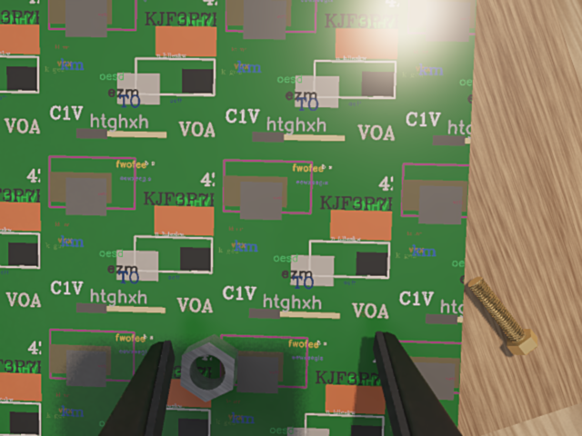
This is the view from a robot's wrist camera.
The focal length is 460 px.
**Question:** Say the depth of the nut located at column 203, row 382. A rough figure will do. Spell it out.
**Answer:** fourteen centimetres

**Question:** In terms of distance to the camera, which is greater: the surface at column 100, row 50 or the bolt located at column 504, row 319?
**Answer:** the bolt located at column 504, row 319

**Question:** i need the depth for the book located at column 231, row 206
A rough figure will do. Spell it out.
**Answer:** fourteen centimetres

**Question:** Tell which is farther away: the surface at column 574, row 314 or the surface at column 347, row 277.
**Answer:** the surface at column 574, row 314

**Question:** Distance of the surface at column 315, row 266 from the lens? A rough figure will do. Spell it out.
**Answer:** fourteen centimetres

